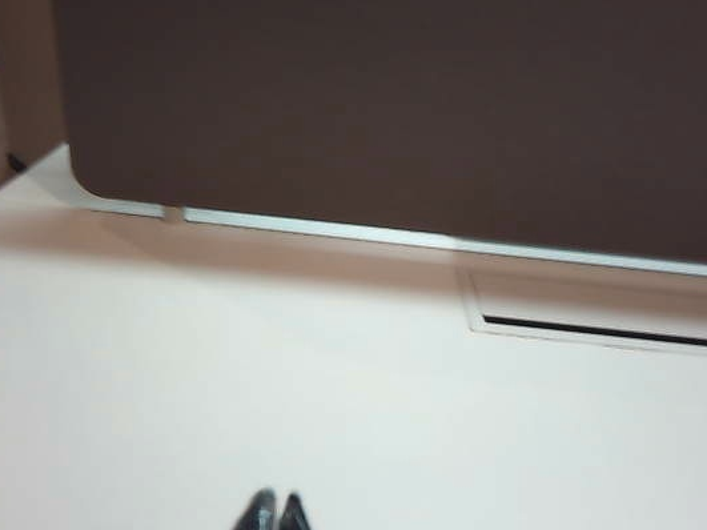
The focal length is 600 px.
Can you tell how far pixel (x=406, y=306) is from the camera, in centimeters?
54 cm
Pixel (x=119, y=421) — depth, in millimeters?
384 mm
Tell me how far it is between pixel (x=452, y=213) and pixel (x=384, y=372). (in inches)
9 in
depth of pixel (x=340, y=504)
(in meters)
0.35 m
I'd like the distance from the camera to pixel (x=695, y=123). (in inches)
22 in
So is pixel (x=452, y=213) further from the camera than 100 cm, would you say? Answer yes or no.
no
